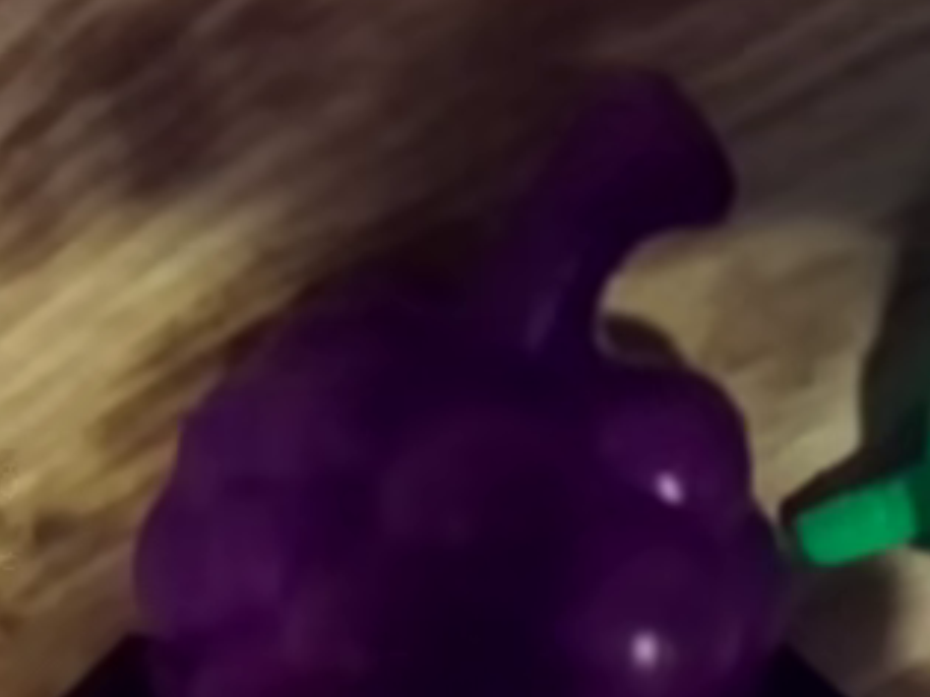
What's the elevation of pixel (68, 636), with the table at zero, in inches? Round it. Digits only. 0
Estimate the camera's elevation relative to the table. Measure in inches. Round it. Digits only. 5
